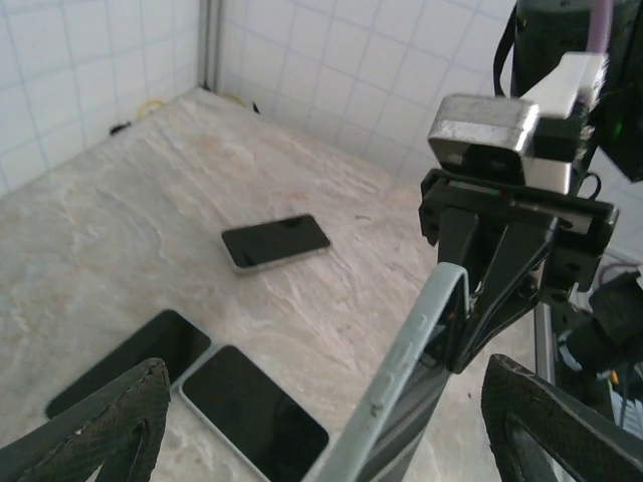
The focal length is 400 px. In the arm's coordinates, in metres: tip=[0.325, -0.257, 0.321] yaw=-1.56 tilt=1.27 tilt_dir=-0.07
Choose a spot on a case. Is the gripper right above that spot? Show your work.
Case: pixel (422, 346)
Going straight down, the gripper lands: below the image
Gap right in the image ≈ 0.041 m
Gap up in the image ≈ 0.028 m
Image right, in the arm's axes = (cos(yaw), sin(yaw)) = (cos(-1.56), sin(-1.56)) = (0.011, -1.000)
Image up, in the arm's axes = (-sin(yaw), cos(yaw)) = (1.000, 0.011)
Move = gap right × image right + gap up × image up = 0.041 × (0.011, -1.000) + 0.028 × (1.000, 0.011) = (0.028, -0.041) m
Goal = tip + move = (0.325, -0.257) + (0.028, -0.041) = (0.353, -0.298) m
Distance to move = √(0.028² + (-0.041)²) = 0.050 m
Lined up (within 0.02 m)? 0.050 ≥ 0.02, so no
